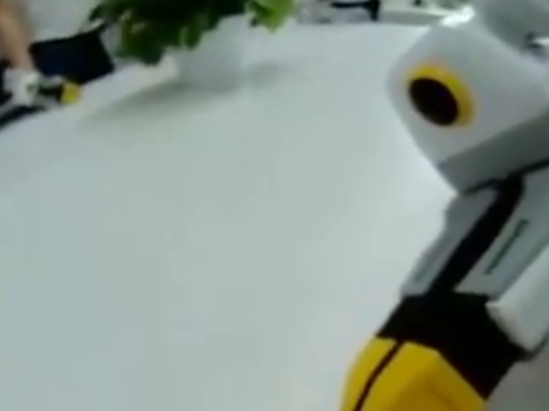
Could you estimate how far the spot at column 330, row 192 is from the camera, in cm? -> 34.6 centimeters
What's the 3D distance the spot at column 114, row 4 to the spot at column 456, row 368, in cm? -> 77.2 centimeters
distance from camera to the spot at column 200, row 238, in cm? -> 30.7 centimeters
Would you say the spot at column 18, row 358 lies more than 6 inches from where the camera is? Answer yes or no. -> yes
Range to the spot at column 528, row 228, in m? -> 0.119 meters
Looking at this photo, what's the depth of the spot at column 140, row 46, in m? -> 0.703 meters
